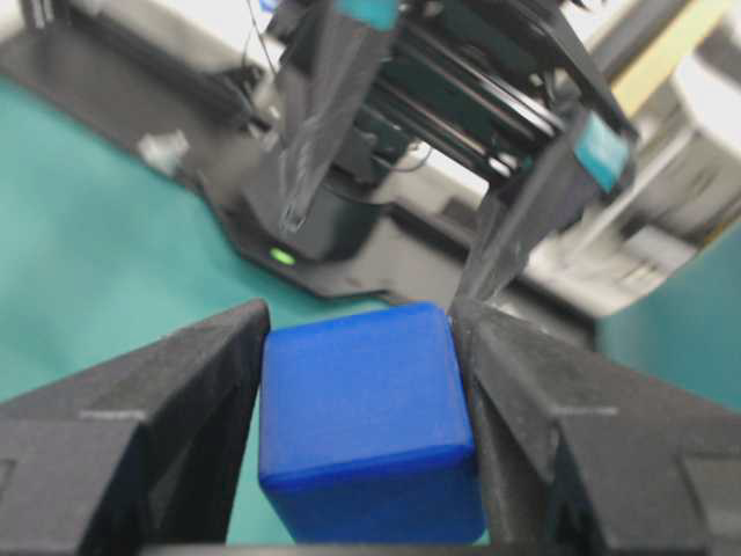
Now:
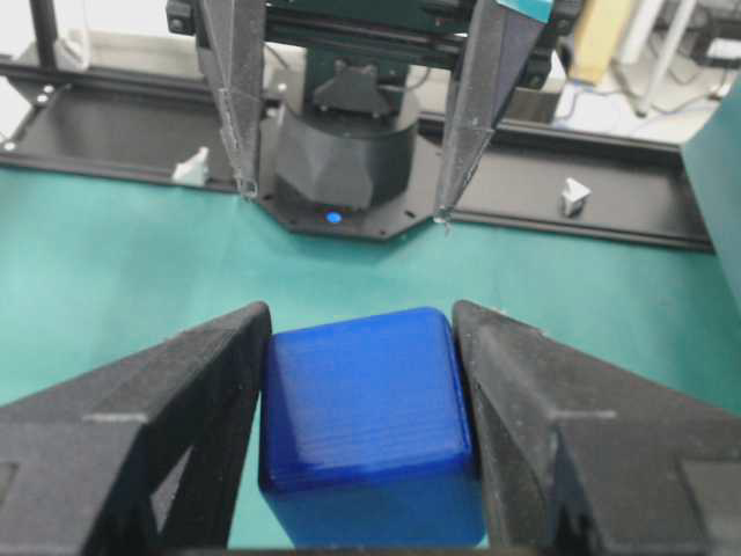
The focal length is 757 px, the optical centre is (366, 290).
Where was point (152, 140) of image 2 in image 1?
[133, 110]
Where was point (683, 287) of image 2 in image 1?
hidden
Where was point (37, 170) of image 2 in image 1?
[8, 90]
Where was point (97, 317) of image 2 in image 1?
[16, 260]
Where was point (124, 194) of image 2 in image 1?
[87, 149]
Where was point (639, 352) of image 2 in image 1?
hidden
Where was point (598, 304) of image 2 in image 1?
hidden
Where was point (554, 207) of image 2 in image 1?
hidden
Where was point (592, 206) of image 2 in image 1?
hidden
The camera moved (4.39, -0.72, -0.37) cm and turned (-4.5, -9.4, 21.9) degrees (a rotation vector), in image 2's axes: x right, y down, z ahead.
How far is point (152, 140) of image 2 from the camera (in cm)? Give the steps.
Same point in image 1: (133, 110)
Lens distortion: small
With the camera's turn undone = (133, 110) rotated by (4.5, 9.4, -21.9) degrees = (199, 132)
Disparity in x = 199 - 152 = 47 px
Pixels from centre = 199 - 366 = -167 px
Depth = (focal length * move right - pixels from centre * move ahead) / disparity = (757 * 4.39 - (-167) * (-0.37)) / 47 = (3323.23 - 61.79) / 47 = 3261.44 / 47 = 69.4 cm
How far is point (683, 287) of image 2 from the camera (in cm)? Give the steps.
Same point in image 1: hidden, so can't triangulate
Estimated depth ~ 65.6 cm
